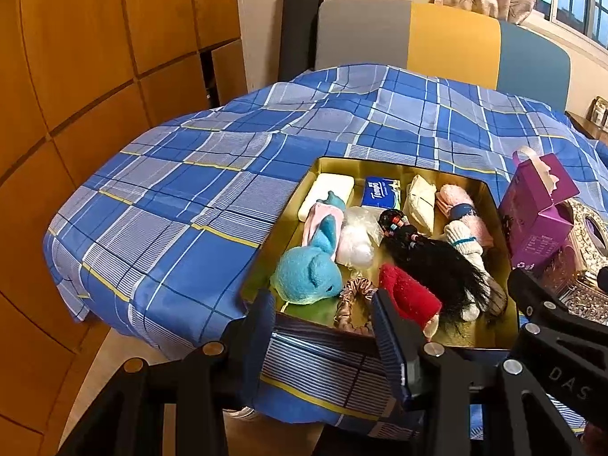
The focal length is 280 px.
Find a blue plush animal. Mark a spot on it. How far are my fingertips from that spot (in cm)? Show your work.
Where the fingertips would meet: at (321, 294), depth ≈ 13.1 cm
Blue plush animal: at (307, 277), depth ≈ 25.0 cm
Forward = object depth - fingertip depth = 25.0 - 13.1 = 11.9 cm
Right of the fingertips ≈ -1.3 cm
Down from the fingertips ≈ 1.5 cm
Distance = √(forward² + right² + down²) = √(11.9² + (-1.3)² + 1.5²) = 12.1 cm
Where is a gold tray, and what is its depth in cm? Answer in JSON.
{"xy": [498, 335], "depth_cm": 23.0}
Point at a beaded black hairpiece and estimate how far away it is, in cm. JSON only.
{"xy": [434, 262], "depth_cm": 27.0}
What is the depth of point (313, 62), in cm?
108.1
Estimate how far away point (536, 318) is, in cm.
9.2
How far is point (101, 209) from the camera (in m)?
0.436
